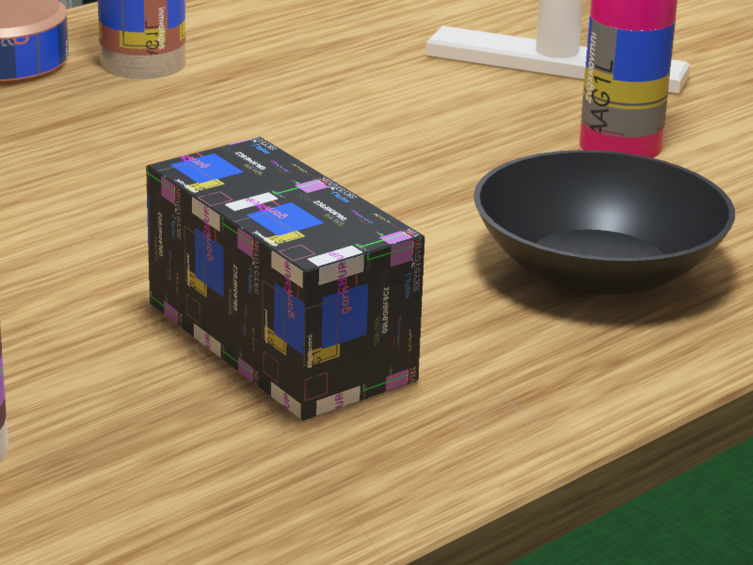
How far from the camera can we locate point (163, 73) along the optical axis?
1190mm

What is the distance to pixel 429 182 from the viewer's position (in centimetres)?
106.7

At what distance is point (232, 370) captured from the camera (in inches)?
34.66

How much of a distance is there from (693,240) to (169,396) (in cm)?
28.4

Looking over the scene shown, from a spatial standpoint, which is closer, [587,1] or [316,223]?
[316,223]

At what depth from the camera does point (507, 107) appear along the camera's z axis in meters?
1.164

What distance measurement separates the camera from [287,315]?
2.725 ft

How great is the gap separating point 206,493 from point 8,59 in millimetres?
453

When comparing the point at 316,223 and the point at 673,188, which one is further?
the point at 673,188

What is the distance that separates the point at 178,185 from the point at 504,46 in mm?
392

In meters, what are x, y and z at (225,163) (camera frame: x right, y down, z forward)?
(-0.069, -0.054, 0.904)

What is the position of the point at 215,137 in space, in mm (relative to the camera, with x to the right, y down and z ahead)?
(-91, -82, 1113)

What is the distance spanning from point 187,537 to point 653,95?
1.440 feet

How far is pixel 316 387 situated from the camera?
840 mm

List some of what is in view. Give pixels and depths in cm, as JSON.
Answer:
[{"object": "box", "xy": [285, 275], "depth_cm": 82.3}]

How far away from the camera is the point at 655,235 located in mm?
1000

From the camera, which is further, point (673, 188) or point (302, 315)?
point (673, 188)

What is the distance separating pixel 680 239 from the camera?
98.8 centimetres
